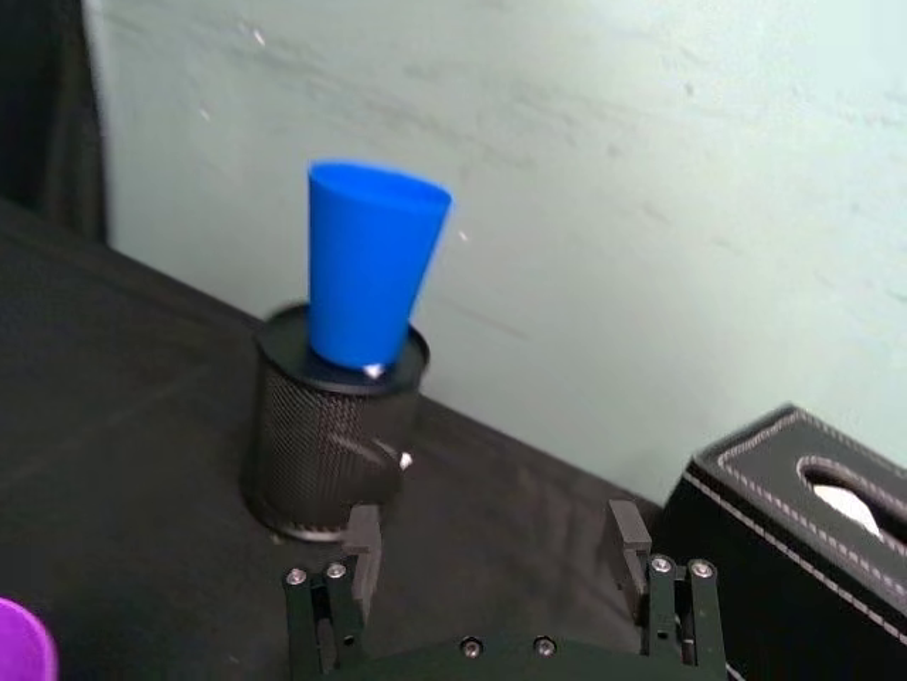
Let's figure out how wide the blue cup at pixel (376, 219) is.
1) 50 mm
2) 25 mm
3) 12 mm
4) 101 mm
1)
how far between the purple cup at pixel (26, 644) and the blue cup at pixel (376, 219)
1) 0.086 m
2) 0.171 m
2)
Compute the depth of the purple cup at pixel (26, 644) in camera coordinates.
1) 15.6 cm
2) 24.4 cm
1)
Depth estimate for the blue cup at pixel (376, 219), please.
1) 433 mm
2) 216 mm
2)
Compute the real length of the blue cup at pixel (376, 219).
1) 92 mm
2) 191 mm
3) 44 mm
1)
